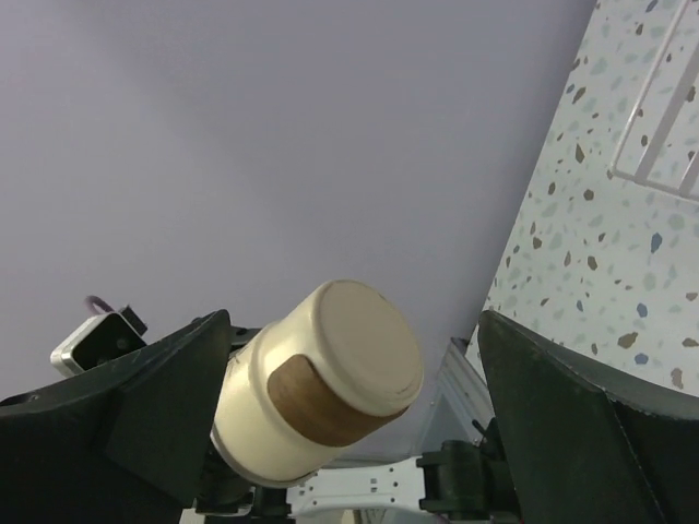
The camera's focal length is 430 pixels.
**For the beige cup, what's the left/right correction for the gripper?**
Laterally, the beige cup lies away from the gripper tips by 9 mm left.

